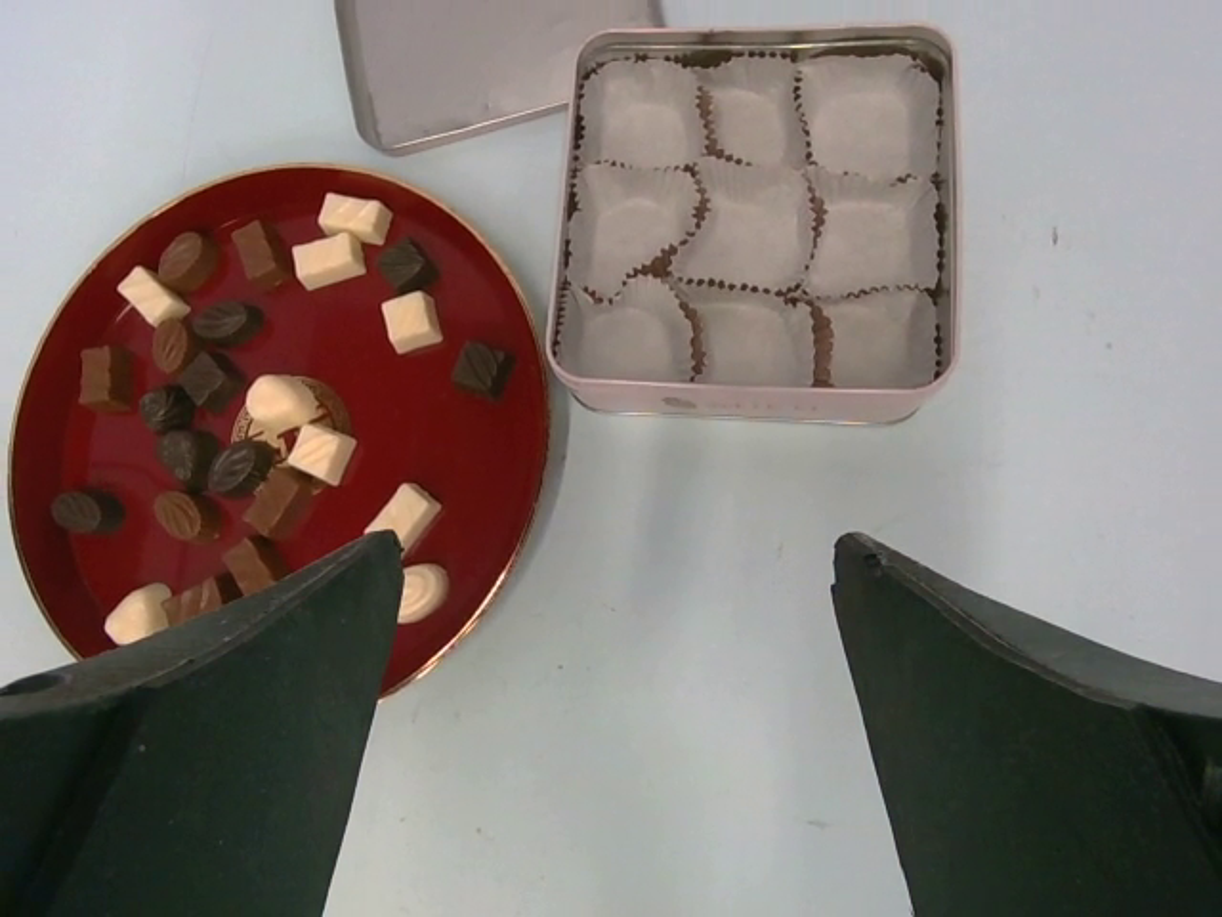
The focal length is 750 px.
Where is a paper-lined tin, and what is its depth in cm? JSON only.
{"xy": [902, 329], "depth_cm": 35.4}
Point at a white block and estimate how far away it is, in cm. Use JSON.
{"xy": [333, 258], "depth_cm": 40.8}
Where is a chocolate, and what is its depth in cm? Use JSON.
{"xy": [188, 262], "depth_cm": 42.0}
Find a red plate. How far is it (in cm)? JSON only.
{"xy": [472, 449], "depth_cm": 39.5}
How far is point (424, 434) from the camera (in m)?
0.40
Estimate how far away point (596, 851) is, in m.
0.36
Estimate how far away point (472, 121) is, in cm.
43.2
